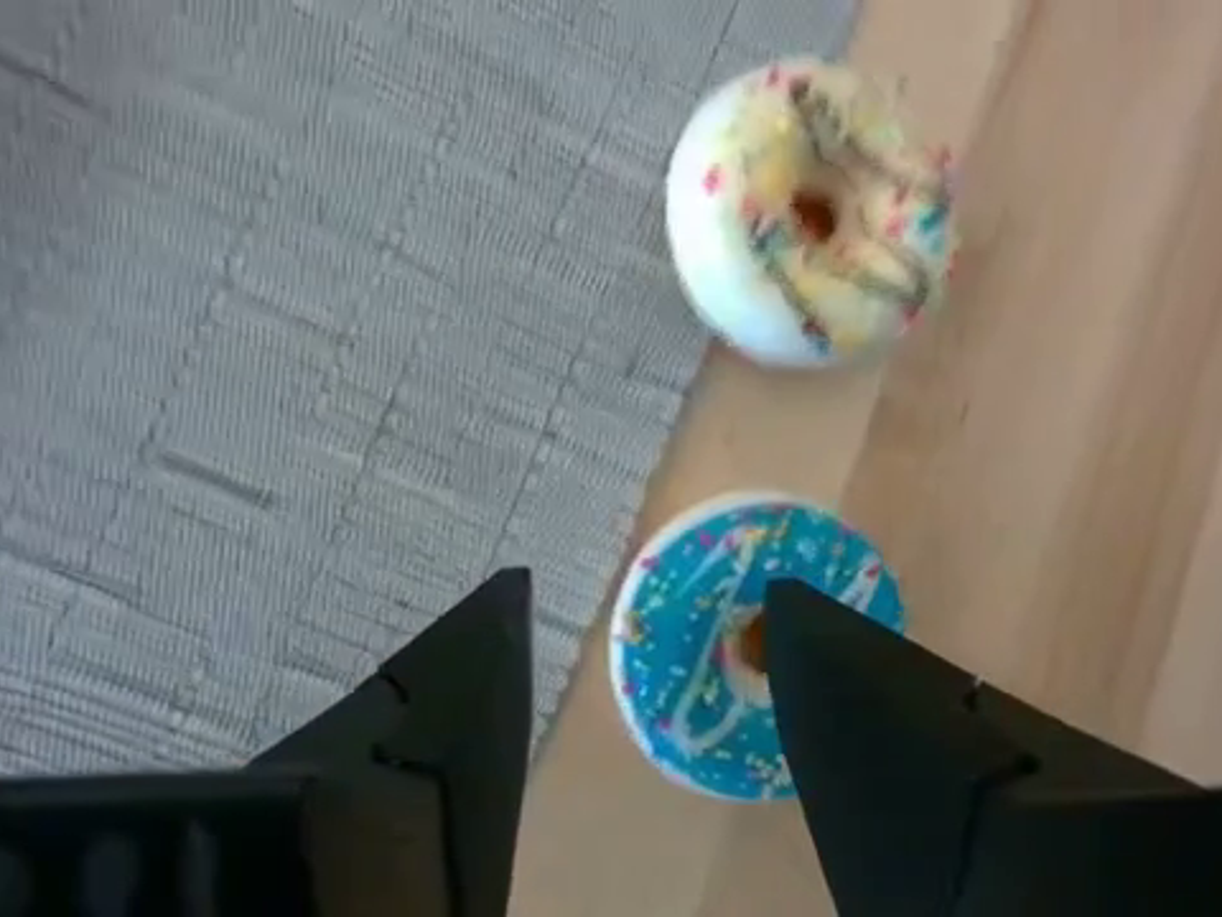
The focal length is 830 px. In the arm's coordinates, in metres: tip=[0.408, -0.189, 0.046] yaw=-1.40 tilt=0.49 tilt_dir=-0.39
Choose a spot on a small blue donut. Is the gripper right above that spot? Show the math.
Small blue donut: pixel (749, 538)
Going straight down, the gripper lands at: (607, 594)
Gap right in the image ≈ 0.024 m
Gap up in the image ≈ 0.008 m
Image right, in the arm's axes = (cos(yaw), sin(yaw)) = (cos(-1.40), sin(-1.40)) = (0.170, -0.985)
Image up, in the arm's axes = (-sin(yaw), cos(yaw)) = (0.985, 0.170)
Move = gap right · image right + gap up · image up = 0.024 · (0.170, -0.985) + 0.008 · (0.985, 0.170) = (0.012, -0.022) m
Goal = tip + move = (0.408, -0.189) + (0.012, -0.022) = (0.420, -0.211) m
Distance to move = √(0.012² + (-0.022)²) = 0.025 m
Lined up (within 0.02 m)? 0.025 ≥ 0.02, so no
